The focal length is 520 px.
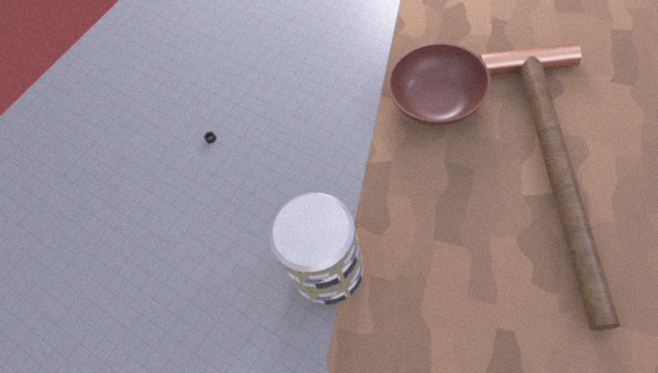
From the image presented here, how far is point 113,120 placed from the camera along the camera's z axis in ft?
2.218

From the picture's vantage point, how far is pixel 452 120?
0.561m

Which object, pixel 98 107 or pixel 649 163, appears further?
pixel 98 107

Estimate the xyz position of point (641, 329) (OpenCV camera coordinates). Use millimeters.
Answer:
(283, 129, 467)

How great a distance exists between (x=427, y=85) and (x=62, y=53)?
1854mm

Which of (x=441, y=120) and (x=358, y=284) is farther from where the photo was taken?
(x=441, y=120)

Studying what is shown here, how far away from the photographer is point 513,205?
1.775 feet

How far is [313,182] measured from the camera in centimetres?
58.9

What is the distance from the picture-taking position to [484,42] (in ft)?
2.132

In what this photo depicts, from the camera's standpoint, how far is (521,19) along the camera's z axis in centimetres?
65.9

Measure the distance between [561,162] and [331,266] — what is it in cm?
27.3

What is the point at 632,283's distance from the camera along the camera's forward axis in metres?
0.487

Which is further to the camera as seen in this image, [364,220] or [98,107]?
[98,107]

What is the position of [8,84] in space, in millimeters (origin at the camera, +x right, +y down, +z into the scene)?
(-1229, -391, 1976)

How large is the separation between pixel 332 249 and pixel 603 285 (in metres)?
0.251

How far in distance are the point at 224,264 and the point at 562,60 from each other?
44.8 cm

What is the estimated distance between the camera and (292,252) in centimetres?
43.1

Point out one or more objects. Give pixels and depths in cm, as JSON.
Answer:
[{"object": "bowl", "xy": [438, 83], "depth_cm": 62.5}, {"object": "hammer", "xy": [561, 172], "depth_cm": 52.4}, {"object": "can", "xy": [318, 248], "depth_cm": 43.0}]
